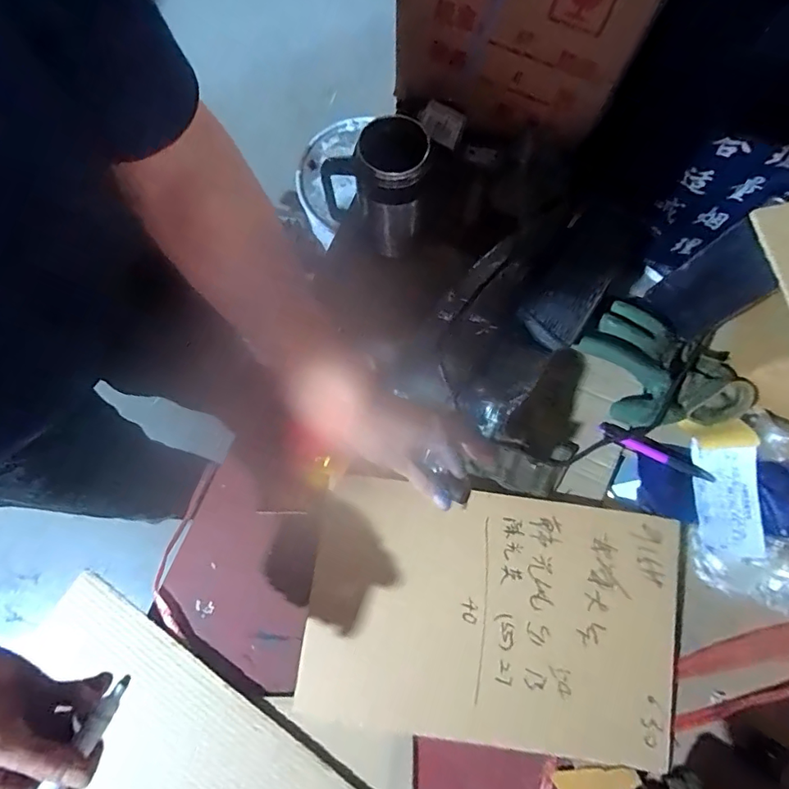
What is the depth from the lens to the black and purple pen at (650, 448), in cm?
57.1
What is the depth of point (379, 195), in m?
0.53
